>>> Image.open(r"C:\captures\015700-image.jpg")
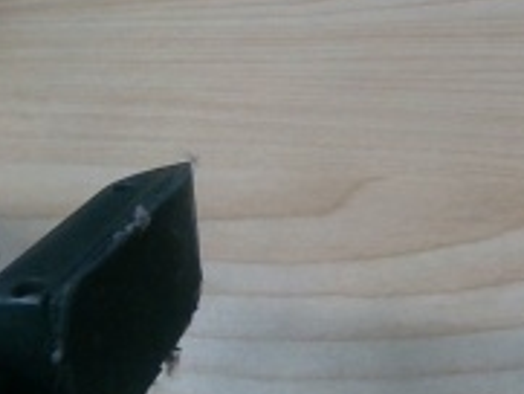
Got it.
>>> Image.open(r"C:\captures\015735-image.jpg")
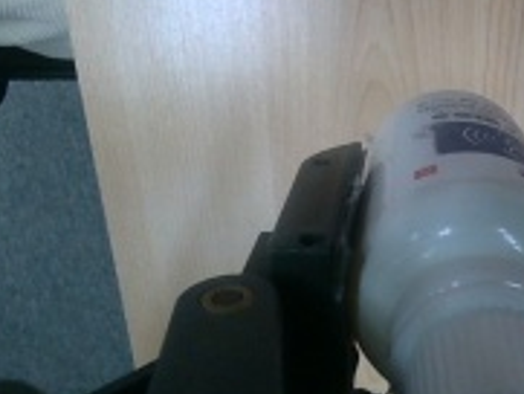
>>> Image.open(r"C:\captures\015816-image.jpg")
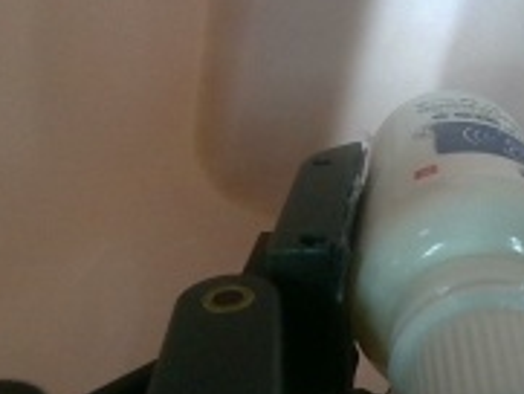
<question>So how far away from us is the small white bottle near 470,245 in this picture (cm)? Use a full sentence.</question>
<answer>The scene depth at the small white bottle near 470,245 is 7.1 centimeters.</answer>
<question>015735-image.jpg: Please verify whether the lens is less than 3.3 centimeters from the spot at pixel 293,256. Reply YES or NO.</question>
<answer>NO</answer>
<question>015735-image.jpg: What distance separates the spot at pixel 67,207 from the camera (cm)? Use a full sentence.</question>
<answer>As far as I can tell, the spot at pixel 67,207 is 99.8 centimeters from the camera.</answer>
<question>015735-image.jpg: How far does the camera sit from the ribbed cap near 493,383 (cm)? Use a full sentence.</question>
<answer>The distance between the lens and the ribbed cap near 493,383 is 5.7 centimeters.</answer>
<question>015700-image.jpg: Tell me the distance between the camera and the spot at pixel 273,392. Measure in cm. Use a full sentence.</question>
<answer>The spot at pixel 273,392 is at a depth of 12.9 centimeters.</answer>
